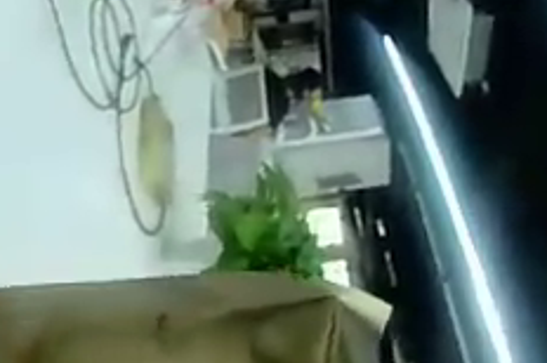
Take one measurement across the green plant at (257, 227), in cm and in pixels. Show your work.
Actual size ≈ 16.2 cm
Opposite edges: (214, 235), (305, 219)
Size in pixels = √((305 − 214)² + (235 − 219)²) = 92 px
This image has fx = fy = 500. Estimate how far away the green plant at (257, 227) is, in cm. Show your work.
Distance = focal length × actual size / size in pixels = 500 × 16.2 / 92 = 88.0 cm
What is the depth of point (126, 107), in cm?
80.0
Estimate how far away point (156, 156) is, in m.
0.891
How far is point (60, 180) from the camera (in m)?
0.535
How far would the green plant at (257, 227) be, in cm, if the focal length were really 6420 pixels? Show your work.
Distance = focal length × actual size / size in pixels = 6420 × 16.2 / 92 = 1130.5 cm
